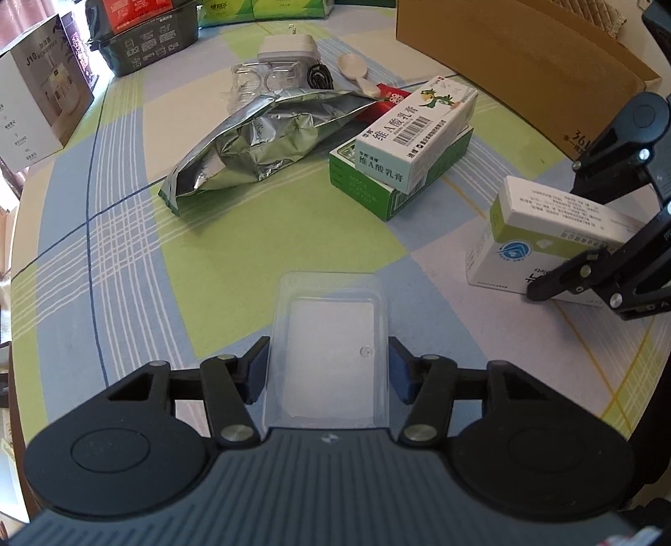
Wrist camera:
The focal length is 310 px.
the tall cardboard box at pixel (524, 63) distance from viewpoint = 22.8 cm
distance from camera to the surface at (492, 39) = 24.1 cm
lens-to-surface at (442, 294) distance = 18.5 cm
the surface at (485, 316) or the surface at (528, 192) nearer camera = the surface at (528, 192)
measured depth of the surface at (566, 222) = 12.0 cm
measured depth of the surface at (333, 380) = 13.4 cm
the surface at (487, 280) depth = 17.9 cm
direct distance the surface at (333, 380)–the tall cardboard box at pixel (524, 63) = 34.7 cm
